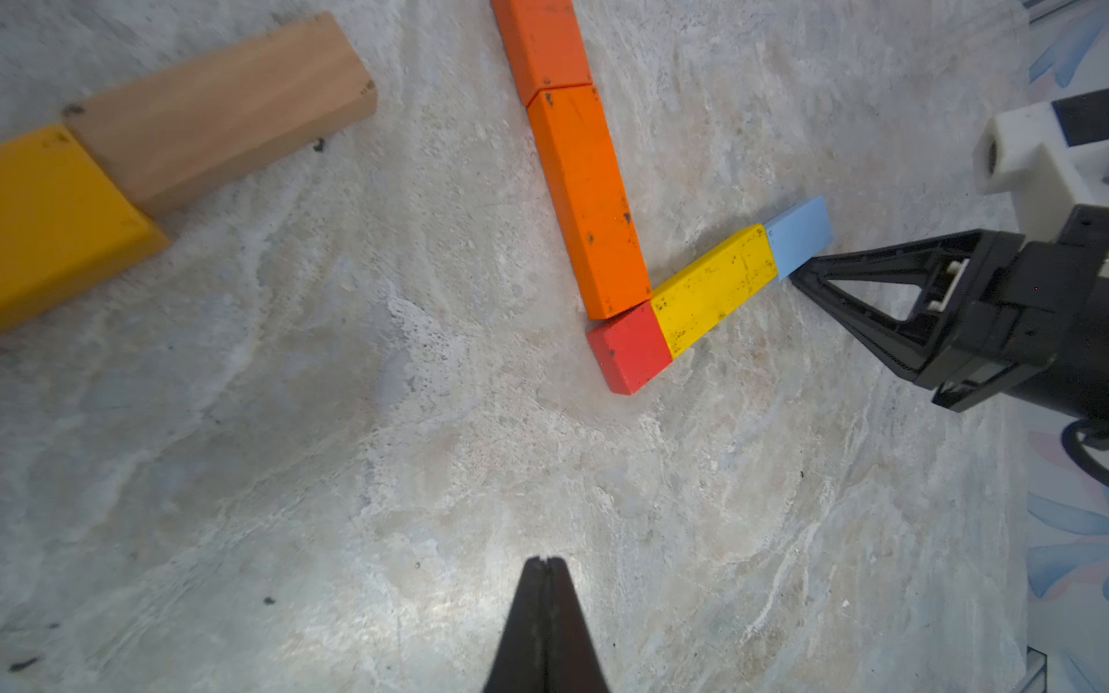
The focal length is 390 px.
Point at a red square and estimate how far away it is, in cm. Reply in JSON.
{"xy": [629, 353], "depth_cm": 17.2}
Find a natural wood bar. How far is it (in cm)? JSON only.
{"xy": [222, 108], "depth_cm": 11.0}
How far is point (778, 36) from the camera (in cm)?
23.9
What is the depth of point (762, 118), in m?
0.233
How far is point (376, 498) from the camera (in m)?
0.141
